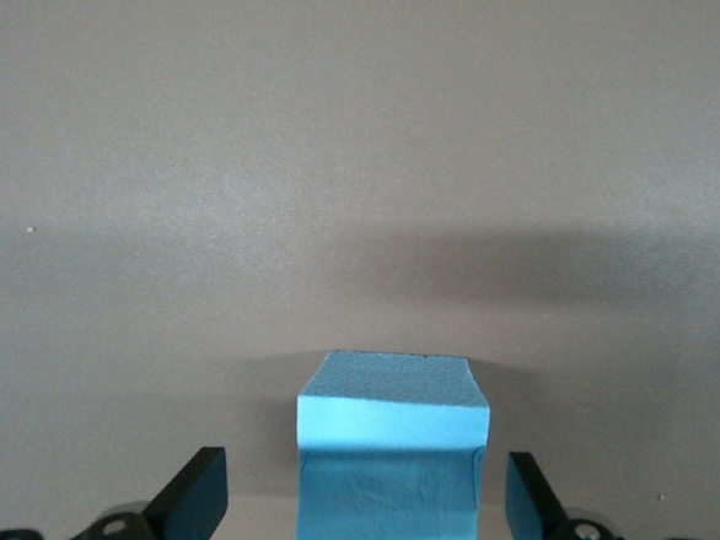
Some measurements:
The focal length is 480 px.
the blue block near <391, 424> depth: 146 mm
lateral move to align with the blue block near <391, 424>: 9 mm to the right
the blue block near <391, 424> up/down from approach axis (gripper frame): 26 mm up
